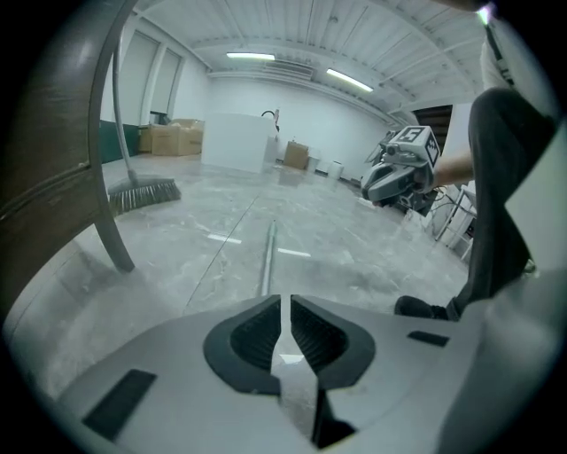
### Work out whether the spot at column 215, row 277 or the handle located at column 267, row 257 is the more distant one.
The handle located at column 267, row 257

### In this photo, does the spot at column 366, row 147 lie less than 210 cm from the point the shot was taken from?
No

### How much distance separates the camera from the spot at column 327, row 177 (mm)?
About 3675 mm

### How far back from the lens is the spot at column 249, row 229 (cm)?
About 43.8 cm

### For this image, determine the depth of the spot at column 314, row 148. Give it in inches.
About 156.9 in

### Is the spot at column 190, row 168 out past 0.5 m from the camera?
Yes

